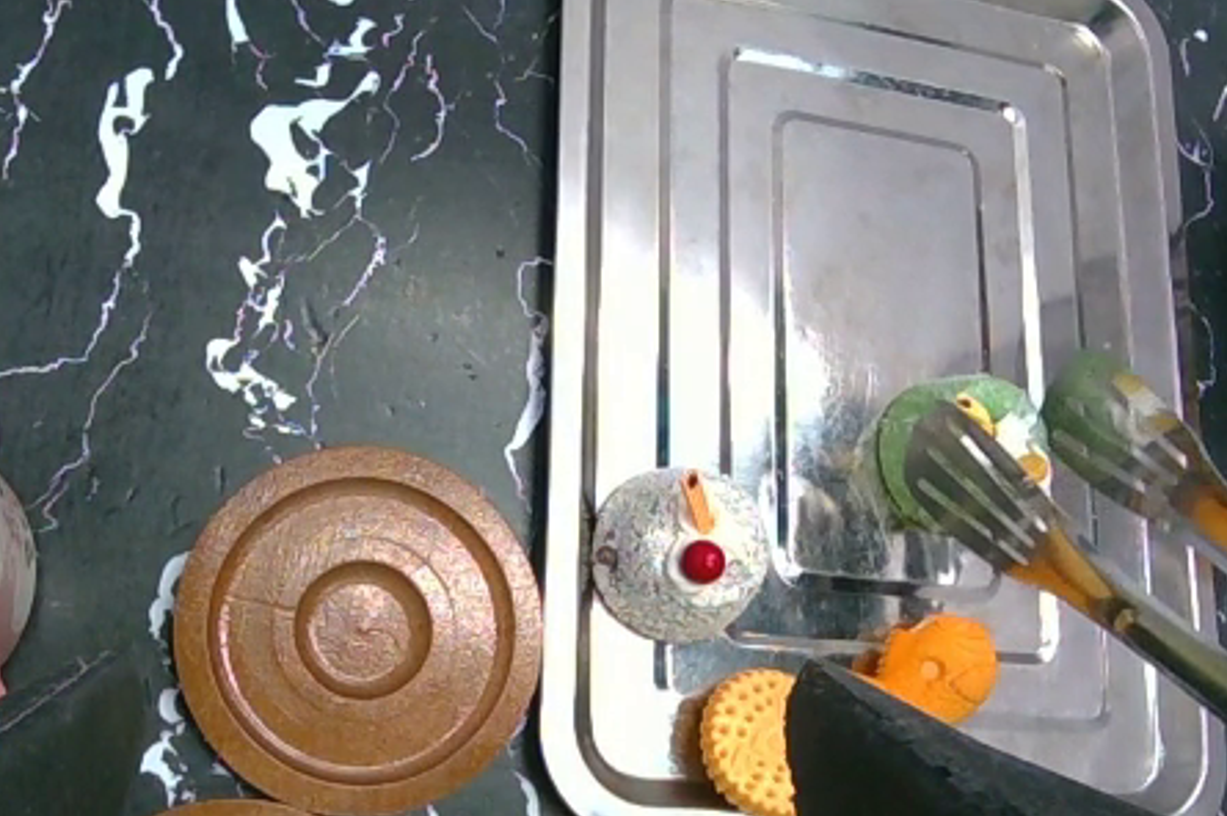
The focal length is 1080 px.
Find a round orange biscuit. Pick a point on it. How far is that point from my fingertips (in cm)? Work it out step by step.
Where the fingertips would meet: pixel (459, 675), depth ≈ 14.9 cm
Round orange biscuit: pixel (748, 707), depth ≈ 33.7 cm
Forward = object depth - fingertip depth = 33.7 - 14.9 = 18.8 cm
Right of the fingertips ≈ 8.8 cm
Down from the fingertips ≈ 3.4 cm
Straight-line distance = sqrt(forward^2 + right^2 + down^2) = sqrt(18.8^2 + 8.8^2 + 3.4^2) = 21.0 cm
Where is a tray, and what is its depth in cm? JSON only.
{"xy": [869, 144], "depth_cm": 40.4}
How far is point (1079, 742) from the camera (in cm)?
38.2
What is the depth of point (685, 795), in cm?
34.0
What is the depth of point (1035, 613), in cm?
38.6
